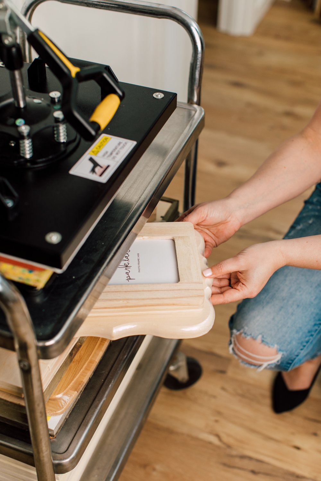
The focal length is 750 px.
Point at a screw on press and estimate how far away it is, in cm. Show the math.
Location: (25, 142)
Edge pixels: (23, 125), (27, 158)
Span in pixels = sqrt((27 - 23)^2 + (158 - 125)^2) = 33 px
Actual span ≈ 4.8 cm
Depth = focal length * actual span / span in pixels = 750 * 4.8 / 33 = 109.1 cm
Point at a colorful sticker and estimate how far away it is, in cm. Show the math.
Location: (102, 158)
Edge pixels: (74, 175), (134, 140)
Span in pixels = sqrt((134 - 74)^2 + (175 - 140)^2) = 69 px
Actual span ≈ 10.4 cm
Depth = focal length * actual span / span in pixels = 750 * 10.4 / 69 = 113.0 cm
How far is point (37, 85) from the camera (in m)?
1.249
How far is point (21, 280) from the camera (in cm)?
105.7
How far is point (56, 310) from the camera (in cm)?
105.5
